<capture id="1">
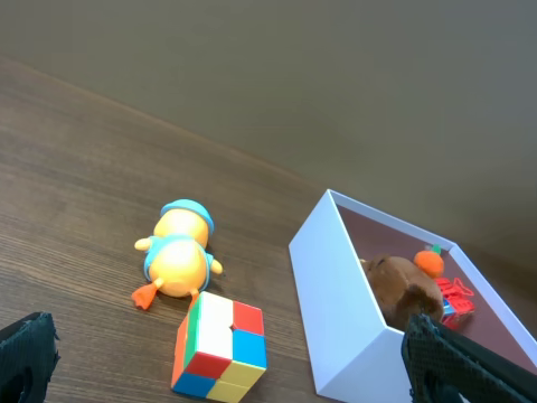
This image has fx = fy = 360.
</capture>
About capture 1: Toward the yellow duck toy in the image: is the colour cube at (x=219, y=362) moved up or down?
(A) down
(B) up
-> (B)
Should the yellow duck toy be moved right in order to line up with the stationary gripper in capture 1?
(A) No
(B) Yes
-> (B)
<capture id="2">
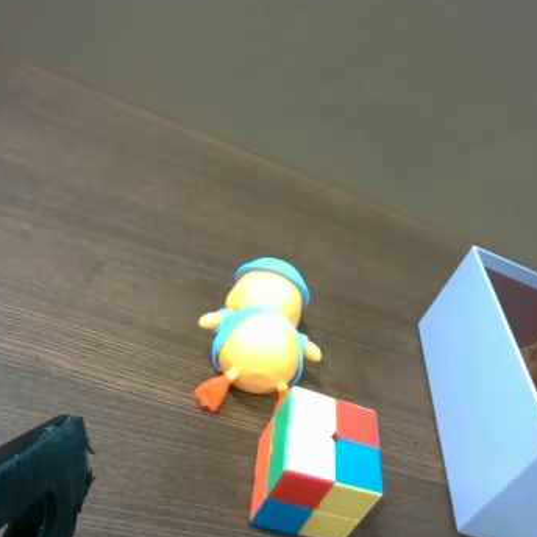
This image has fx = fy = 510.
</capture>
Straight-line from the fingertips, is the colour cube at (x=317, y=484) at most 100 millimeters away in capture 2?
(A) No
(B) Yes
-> (A)
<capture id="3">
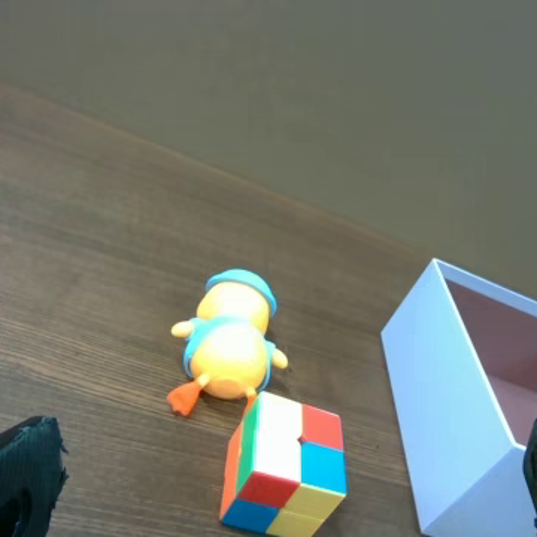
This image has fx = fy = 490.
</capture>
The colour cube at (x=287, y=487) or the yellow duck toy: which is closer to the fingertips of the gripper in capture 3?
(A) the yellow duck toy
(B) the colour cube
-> (B)
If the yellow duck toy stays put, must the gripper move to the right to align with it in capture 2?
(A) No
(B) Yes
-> (A)
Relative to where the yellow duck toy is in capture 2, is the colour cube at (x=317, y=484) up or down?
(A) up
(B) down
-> (B)
